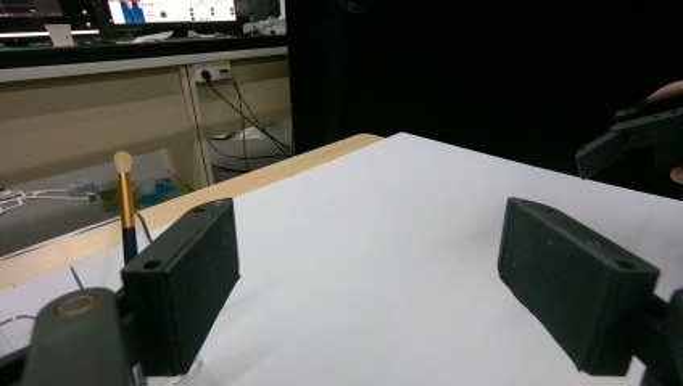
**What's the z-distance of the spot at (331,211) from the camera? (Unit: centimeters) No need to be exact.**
47

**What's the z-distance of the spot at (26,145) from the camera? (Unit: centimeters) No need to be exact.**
92

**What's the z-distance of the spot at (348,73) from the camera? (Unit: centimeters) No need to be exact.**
141

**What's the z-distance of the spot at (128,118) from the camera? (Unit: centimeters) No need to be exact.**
107

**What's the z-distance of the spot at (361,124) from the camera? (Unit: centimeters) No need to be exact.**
158

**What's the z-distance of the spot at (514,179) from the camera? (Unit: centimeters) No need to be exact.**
45

